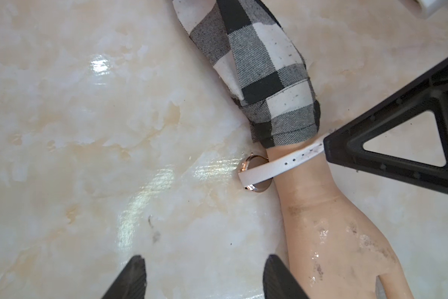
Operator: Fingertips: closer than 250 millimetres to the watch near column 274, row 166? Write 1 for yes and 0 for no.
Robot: 1
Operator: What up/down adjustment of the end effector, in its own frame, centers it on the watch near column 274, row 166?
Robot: 23 millimetres down
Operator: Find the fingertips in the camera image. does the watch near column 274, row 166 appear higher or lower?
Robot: higher
